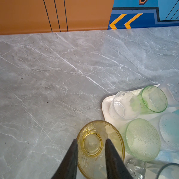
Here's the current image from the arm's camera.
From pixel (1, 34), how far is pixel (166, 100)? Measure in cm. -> roughly 67 centimetres
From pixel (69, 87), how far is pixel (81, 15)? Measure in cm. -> roughly 31 centimetres
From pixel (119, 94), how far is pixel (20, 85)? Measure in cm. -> roughly 32 centimetres
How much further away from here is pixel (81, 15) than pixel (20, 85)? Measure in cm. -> roughly 9 centimetres
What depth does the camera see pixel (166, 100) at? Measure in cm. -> roughly 28 centimetres
